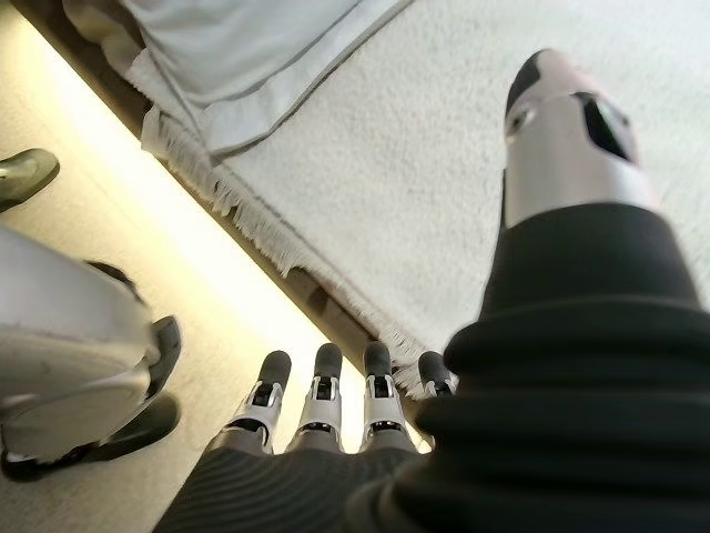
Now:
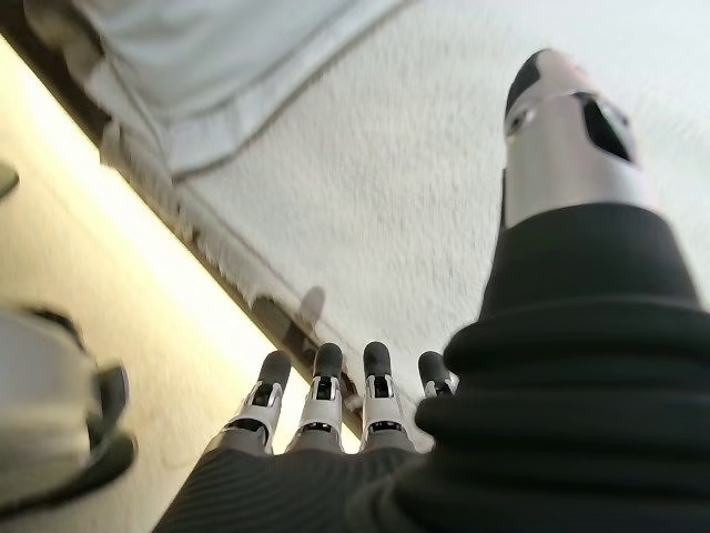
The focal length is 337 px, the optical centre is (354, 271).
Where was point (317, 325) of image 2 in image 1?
[349, 292]
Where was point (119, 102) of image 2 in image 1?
[158, 89]
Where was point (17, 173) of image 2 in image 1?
[58, 161]
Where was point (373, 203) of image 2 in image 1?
[403, 177]
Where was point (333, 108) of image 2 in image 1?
[363, 85]
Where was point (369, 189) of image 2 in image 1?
[400, 163]
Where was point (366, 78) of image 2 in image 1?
[396, 55]
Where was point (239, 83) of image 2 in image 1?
[273, 65]
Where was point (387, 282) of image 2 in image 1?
[418, 252]
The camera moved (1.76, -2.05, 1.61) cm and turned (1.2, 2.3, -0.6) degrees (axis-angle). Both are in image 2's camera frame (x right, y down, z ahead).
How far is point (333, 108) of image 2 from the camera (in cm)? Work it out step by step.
Same point in image 1: (363, 85)
Lens distortion: small
Corrected for the turn = (363, 85) rotated by (-1.2, -2.3, 0.6) degrees = (351, 94)
Disparity in x = 351 - 333 = 18 px
Pixels from centre = 351 - 354 = -3 px
Depth = (focal length * move right - pixels from centre * move ahead) / disparity = (337 * 1.76 - (-3) * 1.61) / 18 = (593.12 - (-4.83)) / 18 = 597.95 / 18 = 33.2 cm
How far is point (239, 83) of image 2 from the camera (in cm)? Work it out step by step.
Same point in image 1: (273, 65)
Lens distortion: small
Corrected for the turn = (273, 65) rotated by (-1.2, -2.3, 0.6) degrees = (262, 72)
Disparity in x = 262 - 239 = 23 px
Pixels from centre = 262 - 354 = -92 px
Depth = (focal length * move right - pixels from centre * move ahead) / disparity = (337 * 1.76 - (-92) * 1.61) / 23 = (593.12 - (-148.12)) / 23 = 741.24 / 23 = 32.2 cm
